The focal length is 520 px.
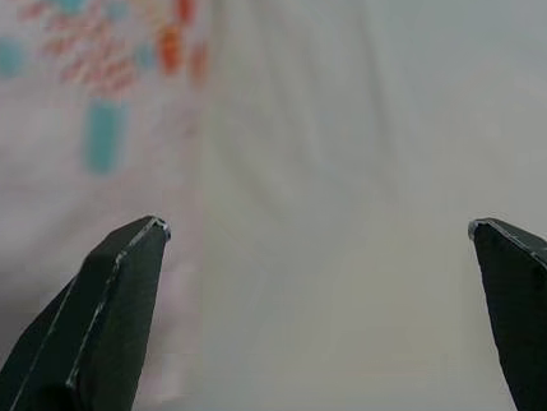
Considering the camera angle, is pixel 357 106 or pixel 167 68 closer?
pixel 167 68

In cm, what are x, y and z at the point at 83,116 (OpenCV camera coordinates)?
(-8.8, -4.1, 24.0)

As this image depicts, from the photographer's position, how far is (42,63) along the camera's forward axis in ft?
0.738

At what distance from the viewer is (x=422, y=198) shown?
411 mm

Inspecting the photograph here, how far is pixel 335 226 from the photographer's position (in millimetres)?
402

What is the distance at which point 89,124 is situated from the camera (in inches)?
9.55

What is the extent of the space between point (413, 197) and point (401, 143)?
5.0 centimetres

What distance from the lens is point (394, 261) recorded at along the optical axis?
1.277 feet

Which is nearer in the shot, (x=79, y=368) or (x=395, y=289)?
(x=79, y=368)

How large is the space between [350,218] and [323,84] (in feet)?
0.432

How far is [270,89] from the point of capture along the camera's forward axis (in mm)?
458

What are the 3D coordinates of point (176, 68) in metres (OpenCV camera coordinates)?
(-0.059, -0.084, 0.313)

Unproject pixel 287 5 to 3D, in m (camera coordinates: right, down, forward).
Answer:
(0.014, -0.197, 0.498)

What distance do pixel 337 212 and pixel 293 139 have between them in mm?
75

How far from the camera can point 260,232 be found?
0.403 m

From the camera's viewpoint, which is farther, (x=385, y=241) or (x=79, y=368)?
(x=385, y=241)

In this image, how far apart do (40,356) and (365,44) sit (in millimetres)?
459

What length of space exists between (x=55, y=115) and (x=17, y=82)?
0.021m

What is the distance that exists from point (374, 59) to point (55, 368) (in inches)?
17.65

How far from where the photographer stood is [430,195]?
1.349 feet

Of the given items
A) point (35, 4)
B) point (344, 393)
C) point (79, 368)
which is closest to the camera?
point (79, 368)

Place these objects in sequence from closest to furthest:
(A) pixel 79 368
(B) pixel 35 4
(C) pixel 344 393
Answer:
(A) pixel 79 368
(B) pixel 35 4
(C) pixel 344 393

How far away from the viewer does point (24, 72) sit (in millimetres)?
216
